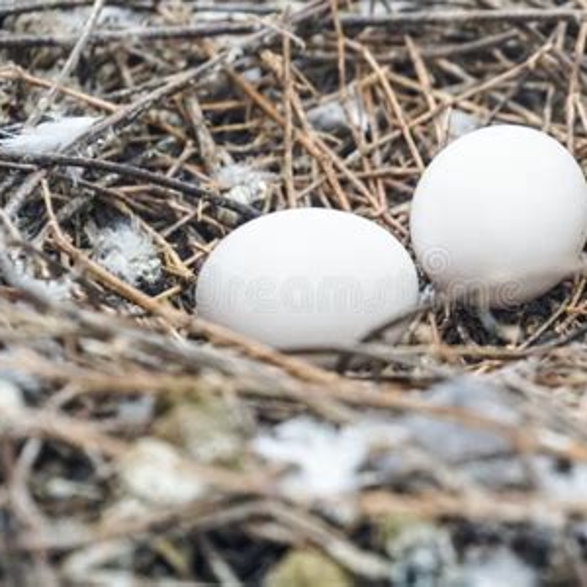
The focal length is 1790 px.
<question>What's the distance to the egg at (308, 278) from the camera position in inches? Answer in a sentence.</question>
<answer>From the lens, the egg at (308, 278) is about 12.5 inches away.</answer>
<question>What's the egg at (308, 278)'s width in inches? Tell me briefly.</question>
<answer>The true width of the egg at (308, 278) is 1.0 inches.</answer>
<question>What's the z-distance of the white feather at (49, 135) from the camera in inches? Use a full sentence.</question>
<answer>The camera's distance to the white feather at (49, 135) comes out to 13.7 inches.</answer>
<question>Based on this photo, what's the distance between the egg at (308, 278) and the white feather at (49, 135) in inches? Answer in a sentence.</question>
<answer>The actual distance between the egg at (308, 278) and the white feather at (49, 135) is close to 2.6 inches.</answer>
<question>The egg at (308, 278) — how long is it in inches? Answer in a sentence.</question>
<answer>The real-world length of the egg at (308, 278) comes to approximately 1.5 inches.</answer>
